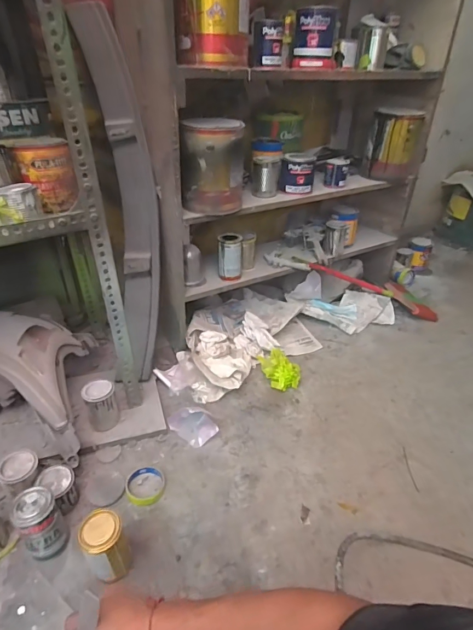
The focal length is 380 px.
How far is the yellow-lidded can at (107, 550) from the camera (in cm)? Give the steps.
Opposite edges: (94, 510), (116, 581)
Physical span ≈ 13.2 cm
Apparent span = √((116 − 94)² + (581 − 510)²) = 74 px
Distance from the camera = focal length × physical span ÷ apparent span = 380 × 13.2 ÷ 74 = 67.8 cm
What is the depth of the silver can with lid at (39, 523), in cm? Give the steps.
Opposite edges: (23, 491), (55, 555)
Physical span ≈ 13.3 cm
Apparent span = √((55 − 23)² + (555 − 491)²) = 72 px
Distance from the camera = focal length × physical span ÷ apparent span = 380 × 13.3 ÷ 72 = 70.2 cm
